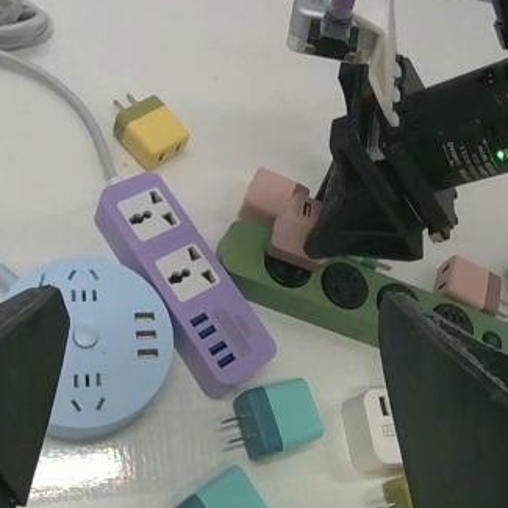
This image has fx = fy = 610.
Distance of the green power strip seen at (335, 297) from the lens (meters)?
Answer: About 0.436 m.
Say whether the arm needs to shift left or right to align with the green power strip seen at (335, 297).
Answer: Right.
